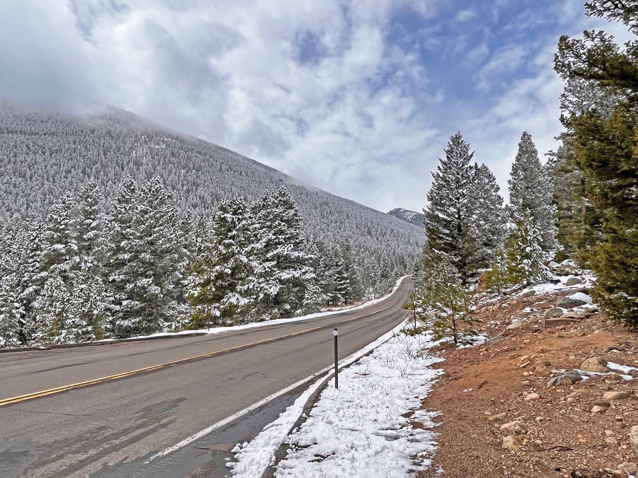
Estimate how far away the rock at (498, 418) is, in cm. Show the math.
Endpoints: (488, 421), (506, 414)
Real size ≈ 25.9 cm
Size in pixels = √((506 - 488)² + (421 - 414)²) = 19 px
Focal length ≈ 340 px
Depth = focal length × real size / size in pixels = 340 × 25.9 / 19 = 463.5 cm
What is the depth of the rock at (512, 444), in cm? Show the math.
Endpoints: (502, 445), (519, 445)
Real size ≈ 19.4 cm
Size in pixels = 519 - 502 = 17 px
Depth = focal length × real size / size in pixels = 340 × 19.4 / 17 = 388.0 cm
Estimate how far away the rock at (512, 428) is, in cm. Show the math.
Endpoints: (499, 429), (524, 427)
Real size ≈ 29.2 cm
Size in pixels = √((524 - 499)² + (429 - 427)²) = 25 px
Depth = focal length × real size / size in pixels = 340 × 29.2 / 25 = 397.1 cm
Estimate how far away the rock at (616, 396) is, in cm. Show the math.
Endpoints: (602, 395), (629, 395)
Real size ≈ 32.5 cm
Size in pixels = 629 - 602 = 27 px
Depth = focal length × real size / size in pixels = 340 × 32.5 / 27 = 409.3 cm
